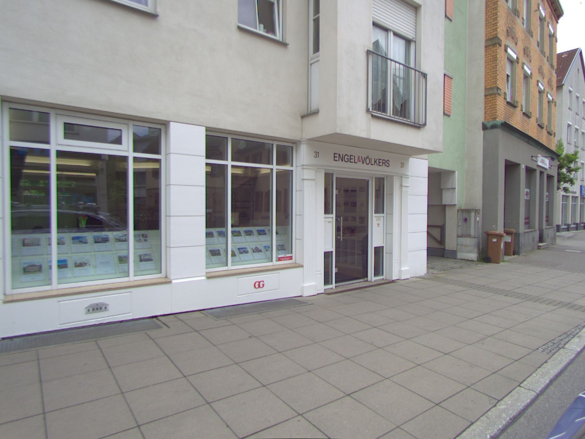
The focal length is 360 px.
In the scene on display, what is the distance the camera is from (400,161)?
7.77 metres

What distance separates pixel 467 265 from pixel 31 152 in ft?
32.3

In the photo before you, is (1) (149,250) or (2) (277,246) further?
(2) (277,246)

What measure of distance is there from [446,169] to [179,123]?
29.7 ft

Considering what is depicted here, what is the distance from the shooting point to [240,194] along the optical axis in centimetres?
1268

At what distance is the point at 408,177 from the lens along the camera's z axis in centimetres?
796

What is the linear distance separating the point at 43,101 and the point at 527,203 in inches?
655

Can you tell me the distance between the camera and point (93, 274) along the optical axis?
4748 mm

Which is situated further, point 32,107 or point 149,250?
point 149,250

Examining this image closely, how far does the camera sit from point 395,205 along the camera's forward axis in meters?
7.80

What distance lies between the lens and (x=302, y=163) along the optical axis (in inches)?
248

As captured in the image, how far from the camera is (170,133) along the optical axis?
16.2 feet

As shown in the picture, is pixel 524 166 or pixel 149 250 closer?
pixel 149 250

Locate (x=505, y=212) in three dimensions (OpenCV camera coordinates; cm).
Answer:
(670, -21, 1125)

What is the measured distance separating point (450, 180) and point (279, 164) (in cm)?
743

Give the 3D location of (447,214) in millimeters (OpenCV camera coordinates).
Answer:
(5033, -162, 11661)

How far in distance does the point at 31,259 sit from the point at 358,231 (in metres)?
7.23

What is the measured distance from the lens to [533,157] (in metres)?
13.8

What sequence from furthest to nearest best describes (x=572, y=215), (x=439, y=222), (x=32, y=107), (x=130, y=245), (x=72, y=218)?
(x=572, y=215) → (x=439, y=222) → (x=72, y=218) → (x=130, y=245) → (x=32, y=107)

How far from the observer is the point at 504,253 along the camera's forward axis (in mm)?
11042

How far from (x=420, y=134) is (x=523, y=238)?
869 cm

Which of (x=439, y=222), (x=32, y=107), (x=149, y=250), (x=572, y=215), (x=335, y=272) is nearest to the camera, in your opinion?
(x=32, y=107)

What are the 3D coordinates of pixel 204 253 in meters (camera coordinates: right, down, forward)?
(-1.27, 0.47, 5.26)
